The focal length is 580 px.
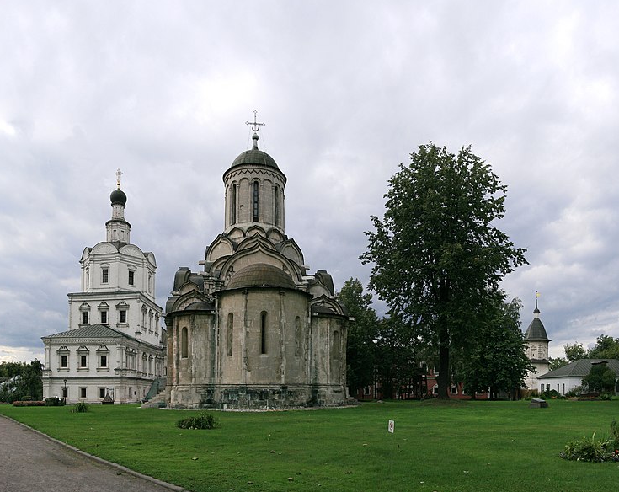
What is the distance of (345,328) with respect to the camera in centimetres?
4064

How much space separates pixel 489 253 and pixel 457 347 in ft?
20.5

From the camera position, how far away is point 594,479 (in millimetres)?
10176

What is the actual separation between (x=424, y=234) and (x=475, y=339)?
7087 mm

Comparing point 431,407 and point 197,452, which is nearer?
point 197,452

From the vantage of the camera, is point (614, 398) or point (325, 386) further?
point (614, 398)

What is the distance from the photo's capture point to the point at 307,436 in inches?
675

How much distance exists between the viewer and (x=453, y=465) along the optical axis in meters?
11.9

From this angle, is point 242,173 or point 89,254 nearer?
point 242,173

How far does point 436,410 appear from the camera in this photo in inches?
1181

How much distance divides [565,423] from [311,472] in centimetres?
1357

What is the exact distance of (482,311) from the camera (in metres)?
35.3

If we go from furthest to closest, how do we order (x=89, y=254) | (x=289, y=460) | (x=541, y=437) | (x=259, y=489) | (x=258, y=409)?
(x=89, y=254) → (x=258, y=409) → (x=541, y=437) → (x=289, y=460) → (x=259, y=489)

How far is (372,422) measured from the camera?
22281 millimetres

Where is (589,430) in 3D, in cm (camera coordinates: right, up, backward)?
(861, -568, -1768)

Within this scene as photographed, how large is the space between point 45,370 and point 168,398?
29.8 meters

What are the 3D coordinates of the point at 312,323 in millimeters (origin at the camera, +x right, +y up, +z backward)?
(165, -5058, -37358)

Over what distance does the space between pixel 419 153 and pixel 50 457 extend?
95.2 feet

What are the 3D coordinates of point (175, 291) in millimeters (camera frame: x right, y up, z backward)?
(-9545, -3216, -41055)

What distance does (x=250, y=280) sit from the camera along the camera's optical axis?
32886 mm

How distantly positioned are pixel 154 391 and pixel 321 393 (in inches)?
1000

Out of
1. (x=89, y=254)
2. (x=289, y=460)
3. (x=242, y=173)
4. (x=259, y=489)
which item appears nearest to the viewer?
(x=259, y=489)

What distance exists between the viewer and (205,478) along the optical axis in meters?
10.8
